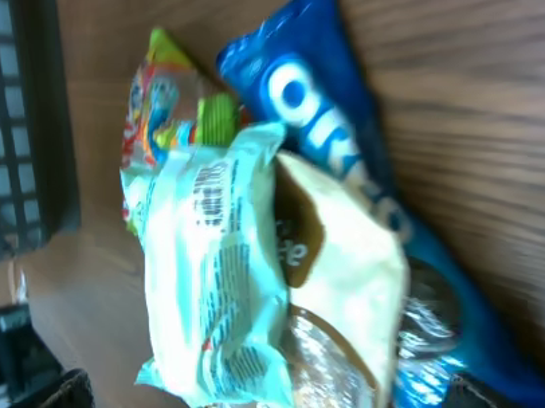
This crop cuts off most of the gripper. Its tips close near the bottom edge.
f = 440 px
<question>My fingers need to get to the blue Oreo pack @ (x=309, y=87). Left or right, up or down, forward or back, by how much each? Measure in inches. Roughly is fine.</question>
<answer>The move is 1 inch right, 2 inches up and 4 inches forward.</answer>
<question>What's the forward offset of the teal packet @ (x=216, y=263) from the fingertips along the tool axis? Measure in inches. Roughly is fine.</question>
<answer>Estimated 3 inches.</answer>
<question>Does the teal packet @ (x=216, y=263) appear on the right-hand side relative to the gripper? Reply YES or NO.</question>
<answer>NO.</answer>
